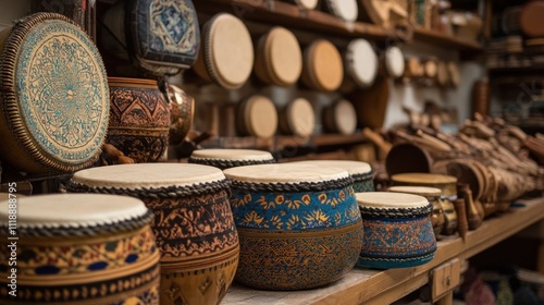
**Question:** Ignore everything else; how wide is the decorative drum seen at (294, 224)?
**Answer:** 302 mm

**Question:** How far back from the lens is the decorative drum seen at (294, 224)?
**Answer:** 1740 mm

